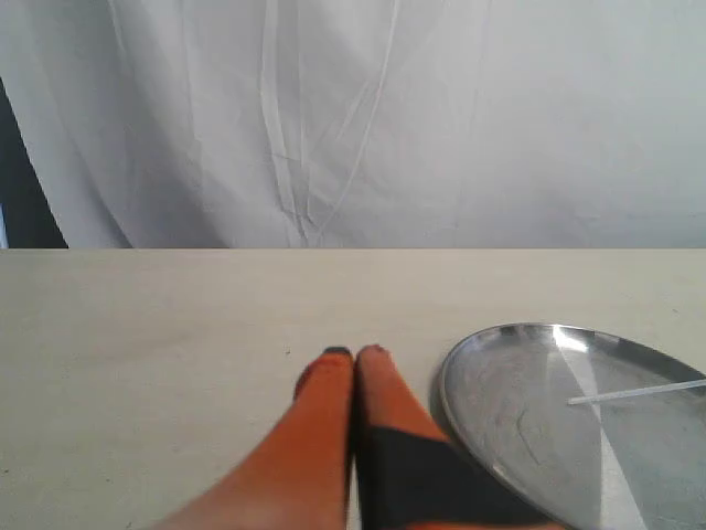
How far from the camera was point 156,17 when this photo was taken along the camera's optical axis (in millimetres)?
702

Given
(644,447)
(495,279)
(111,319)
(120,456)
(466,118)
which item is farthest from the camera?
(466,118)

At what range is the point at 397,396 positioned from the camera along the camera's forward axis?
9.3 centimetres

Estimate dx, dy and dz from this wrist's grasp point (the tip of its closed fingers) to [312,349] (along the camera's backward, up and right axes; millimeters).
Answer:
(-390, -70, -38)

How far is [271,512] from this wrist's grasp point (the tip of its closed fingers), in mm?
60

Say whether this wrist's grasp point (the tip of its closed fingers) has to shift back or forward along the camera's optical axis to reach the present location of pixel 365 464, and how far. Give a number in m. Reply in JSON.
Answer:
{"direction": "back", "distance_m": 0.031}

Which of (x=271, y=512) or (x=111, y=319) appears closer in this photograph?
(x=271, y=512)

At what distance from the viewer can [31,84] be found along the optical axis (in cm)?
71.5

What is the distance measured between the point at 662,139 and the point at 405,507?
0.982 meters

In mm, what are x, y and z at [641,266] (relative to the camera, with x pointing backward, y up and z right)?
(-771, -36, 407)

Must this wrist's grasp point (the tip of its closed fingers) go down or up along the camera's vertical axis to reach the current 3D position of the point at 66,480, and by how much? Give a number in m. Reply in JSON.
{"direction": "down", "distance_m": 0.123}

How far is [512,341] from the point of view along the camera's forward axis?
0.531 meters

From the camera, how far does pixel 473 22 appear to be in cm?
76.7

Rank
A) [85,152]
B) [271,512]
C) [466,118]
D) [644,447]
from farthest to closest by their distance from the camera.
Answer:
[466,118], [85,152], [644,447], [271,512]

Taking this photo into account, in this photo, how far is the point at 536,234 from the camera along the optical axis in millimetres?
930

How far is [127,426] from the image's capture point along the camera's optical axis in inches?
15.87

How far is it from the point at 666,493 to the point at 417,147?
1.850 ft

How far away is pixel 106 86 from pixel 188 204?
19.1 centimetres

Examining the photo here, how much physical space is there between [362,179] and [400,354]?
0.385 m

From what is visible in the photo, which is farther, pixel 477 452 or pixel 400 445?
pixel 477 452

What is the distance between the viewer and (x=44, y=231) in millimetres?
823

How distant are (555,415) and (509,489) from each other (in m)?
0.109

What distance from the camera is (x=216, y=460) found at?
1.240 ft

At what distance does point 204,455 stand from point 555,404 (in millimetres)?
285

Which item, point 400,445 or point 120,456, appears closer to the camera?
point 400,445

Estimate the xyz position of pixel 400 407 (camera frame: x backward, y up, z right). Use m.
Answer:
(-0.089, -0.027, 0.008)

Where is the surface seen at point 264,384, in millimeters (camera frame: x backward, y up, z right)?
(-457, -121, -73)
